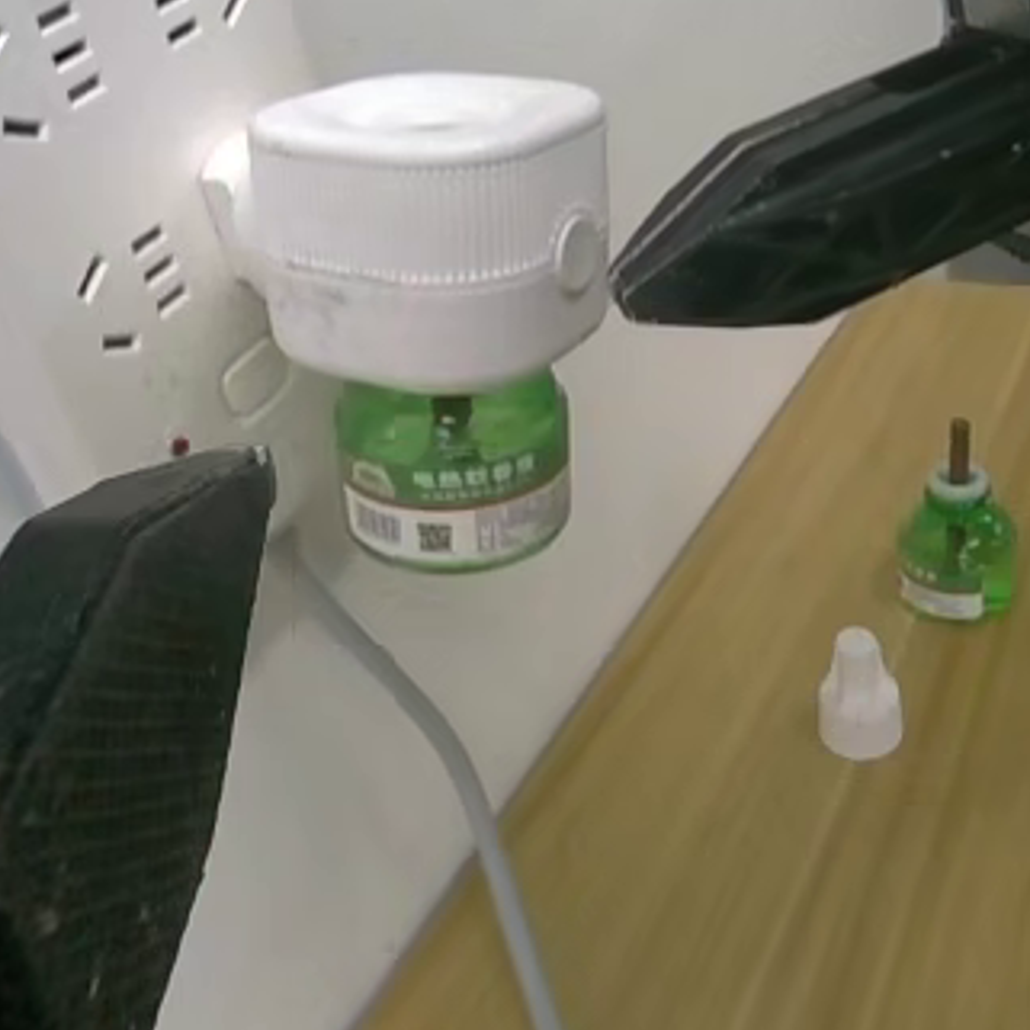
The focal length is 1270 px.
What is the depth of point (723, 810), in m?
0.411
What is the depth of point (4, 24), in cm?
19.2
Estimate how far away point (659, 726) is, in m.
0.447
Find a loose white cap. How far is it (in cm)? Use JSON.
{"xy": [861, 697], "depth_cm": 41.1}
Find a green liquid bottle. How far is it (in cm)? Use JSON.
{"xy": [444, 476], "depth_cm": 22.0}
